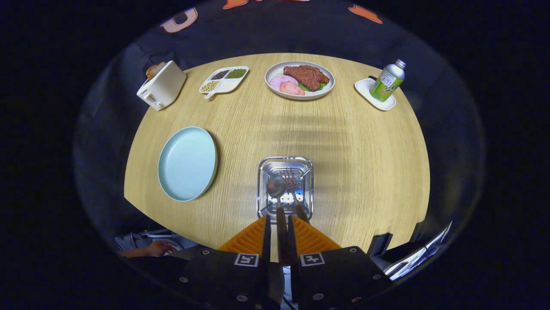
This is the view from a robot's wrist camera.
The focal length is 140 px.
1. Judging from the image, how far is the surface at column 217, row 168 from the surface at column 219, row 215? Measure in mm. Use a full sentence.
As the crow flies, the surface at column 217, row 168 to the surface at column 219, row 215 is 130 millimetres.
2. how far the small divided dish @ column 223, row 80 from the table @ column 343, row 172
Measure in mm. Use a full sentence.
Measured point to point, the small divided dish @ column 223, row 80 and the table @ column 343, row 172 are 487 millimetres apart.
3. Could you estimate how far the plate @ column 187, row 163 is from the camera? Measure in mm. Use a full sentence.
The plate @ column 187, row 163 has a depth from the camera of 314 millimetres.
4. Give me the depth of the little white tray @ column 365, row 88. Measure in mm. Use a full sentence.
Seen from the camera, the little white tray @ column 365, row 88 lies at a depth of 330 millimetres.
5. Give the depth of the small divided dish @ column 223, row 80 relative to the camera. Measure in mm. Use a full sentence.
The estimated depth of the small divided dish @ column 223, row 80 from the camera is 383 millimetres.
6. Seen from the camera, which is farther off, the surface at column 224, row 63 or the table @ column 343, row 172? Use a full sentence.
From the camera's viewpoint, the farther of the surface at column 224, row 63 and the table @ column 343, row 172 is the surface at column 224, row 63.
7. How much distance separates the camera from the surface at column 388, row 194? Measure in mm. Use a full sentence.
In camera coordinates, the surface at column 388, row 194 has a depth of 250 millimetres.
